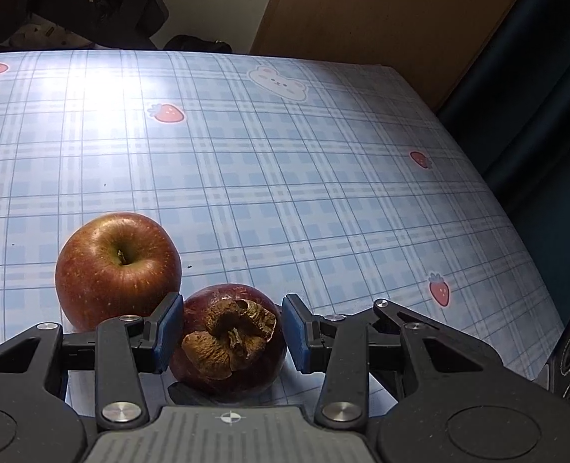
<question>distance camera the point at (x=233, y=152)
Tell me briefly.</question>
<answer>In camera coordinates, the point at (x=233, y=152) has a depth of 11.4 inches.</answer>
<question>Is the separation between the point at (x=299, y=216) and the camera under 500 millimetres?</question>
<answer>Yes</answer>
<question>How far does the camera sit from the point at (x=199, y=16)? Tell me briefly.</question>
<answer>Along the camera's viewing axis, the point at (x=199, y=16) is 39.5 inches out.</answer>
